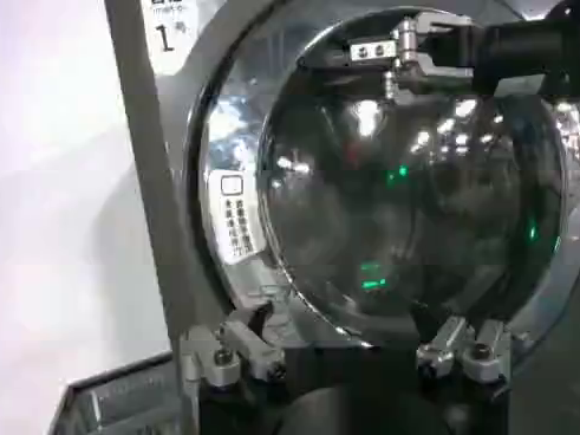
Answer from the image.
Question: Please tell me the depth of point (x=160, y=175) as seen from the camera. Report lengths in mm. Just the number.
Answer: 487

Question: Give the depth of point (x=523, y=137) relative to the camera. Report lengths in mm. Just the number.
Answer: 508

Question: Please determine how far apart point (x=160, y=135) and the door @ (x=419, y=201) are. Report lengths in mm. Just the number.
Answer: 350

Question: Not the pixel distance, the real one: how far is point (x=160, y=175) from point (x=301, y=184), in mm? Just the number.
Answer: 176

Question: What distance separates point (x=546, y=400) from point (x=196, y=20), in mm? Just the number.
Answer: 701

